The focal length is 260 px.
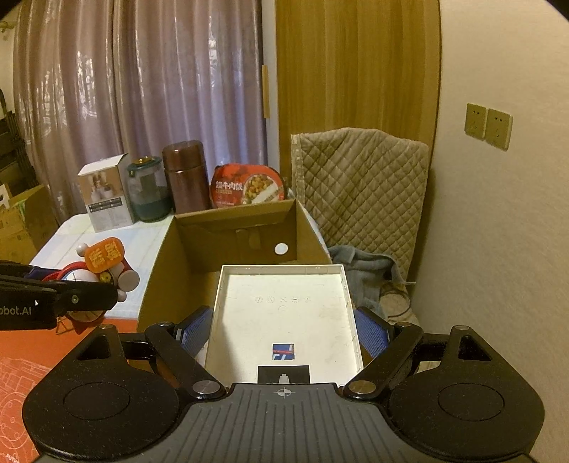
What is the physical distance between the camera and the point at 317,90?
0.62 meters

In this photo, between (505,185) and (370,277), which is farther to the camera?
(370,277)

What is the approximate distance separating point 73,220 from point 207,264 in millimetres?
644

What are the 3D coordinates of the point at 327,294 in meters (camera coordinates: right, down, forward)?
(0.026, 0.028, 0.156)

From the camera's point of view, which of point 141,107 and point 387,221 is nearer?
point 387,221

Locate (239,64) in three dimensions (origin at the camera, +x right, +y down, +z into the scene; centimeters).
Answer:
(-24.5, -102.2, 122.7)

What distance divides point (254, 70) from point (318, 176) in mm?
964

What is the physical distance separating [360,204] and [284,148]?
0.27 meters

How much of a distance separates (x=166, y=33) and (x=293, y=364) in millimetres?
1688

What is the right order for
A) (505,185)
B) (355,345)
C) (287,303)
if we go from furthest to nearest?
(505,185) > (287,303) > (355,345)

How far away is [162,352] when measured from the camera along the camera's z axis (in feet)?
0.23

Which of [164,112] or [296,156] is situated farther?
[164,112]

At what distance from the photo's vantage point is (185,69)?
1.17 m

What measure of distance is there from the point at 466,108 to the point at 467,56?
0.519 feet

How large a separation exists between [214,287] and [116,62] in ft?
4.92

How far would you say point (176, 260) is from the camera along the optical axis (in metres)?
0.41

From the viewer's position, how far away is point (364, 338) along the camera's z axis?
11.3 centimetres

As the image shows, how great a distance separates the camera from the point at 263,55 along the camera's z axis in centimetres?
114.5

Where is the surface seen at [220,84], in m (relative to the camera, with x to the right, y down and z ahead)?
(-0.339, -0.881, 1.226)

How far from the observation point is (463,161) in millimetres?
603

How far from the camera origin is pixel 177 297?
380 millimetres

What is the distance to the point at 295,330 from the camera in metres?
0.14

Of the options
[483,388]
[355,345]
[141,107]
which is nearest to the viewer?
[483,388]
